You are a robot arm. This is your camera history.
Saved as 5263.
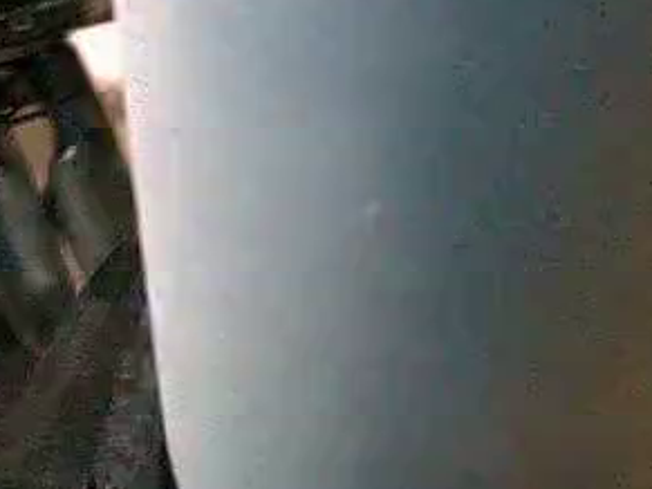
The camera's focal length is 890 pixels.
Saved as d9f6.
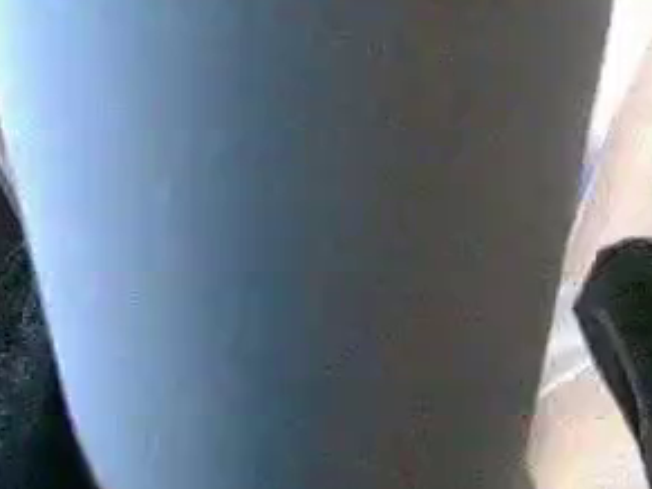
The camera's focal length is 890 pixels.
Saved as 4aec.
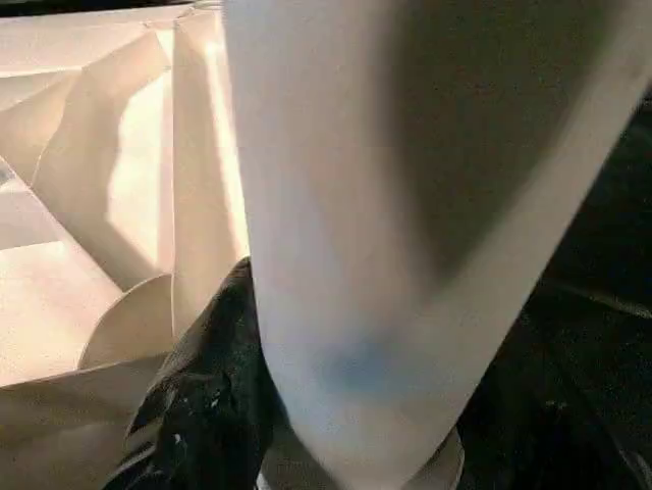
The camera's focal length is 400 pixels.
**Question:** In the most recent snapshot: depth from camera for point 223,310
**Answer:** 7.4 centimeters.

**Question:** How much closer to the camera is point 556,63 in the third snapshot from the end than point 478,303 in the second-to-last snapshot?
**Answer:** 2.1 centimeters.

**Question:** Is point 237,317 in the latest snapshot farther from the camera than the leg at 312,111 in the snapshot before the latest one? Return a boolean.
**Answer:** True

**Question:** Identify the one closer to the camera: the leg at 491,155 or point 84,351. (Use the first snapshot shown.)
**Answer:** The leg at 491,155.

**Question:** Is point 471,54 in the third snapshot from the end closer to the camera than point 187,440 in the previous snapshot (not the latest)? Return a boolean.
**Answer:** True

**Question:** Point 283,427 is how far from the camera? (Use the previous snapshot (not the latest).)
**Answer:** 6.3 centimeters.

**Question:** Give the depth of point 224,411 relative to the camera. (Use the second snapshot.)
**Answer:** 6.3 centimeters.

